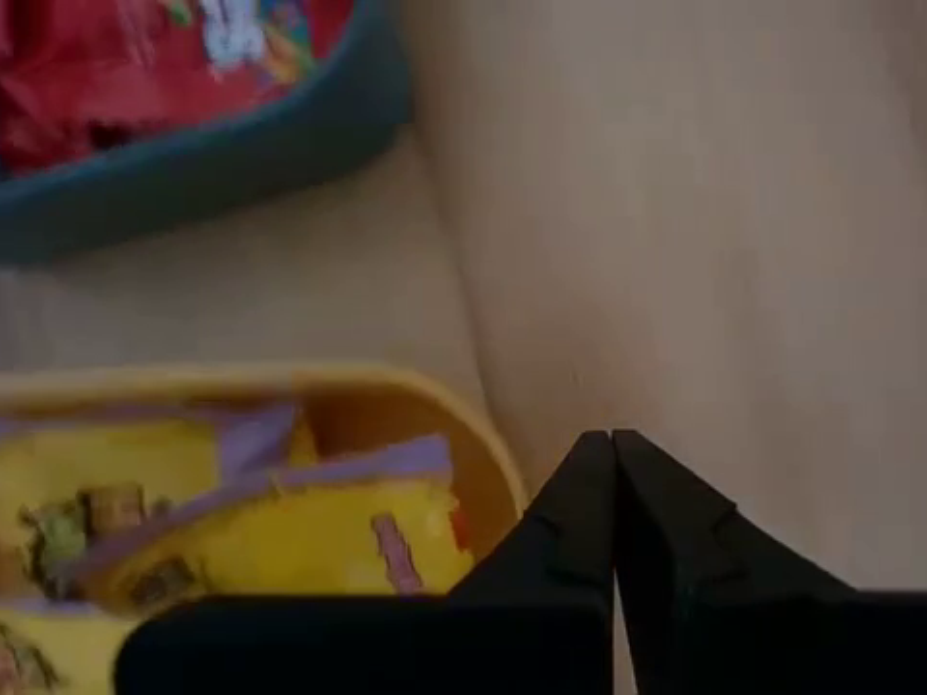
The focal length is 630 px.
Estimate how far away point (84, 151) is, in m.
0.121
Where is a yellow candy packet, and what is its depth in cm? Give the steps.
Location: (348, 528)
Edges: (83, 589), (459, 509)
Apparent size = √((459 − 83)² + (589 − 509)²) = 384 px
True size ≈ 8.7 cm
Depth = focal length × true size ÷ apparent size = 630 × 8.7 ÷ 384 = 14.3 cm
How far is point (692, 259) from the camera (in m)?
0.162
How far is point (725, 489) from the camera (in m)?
0.160
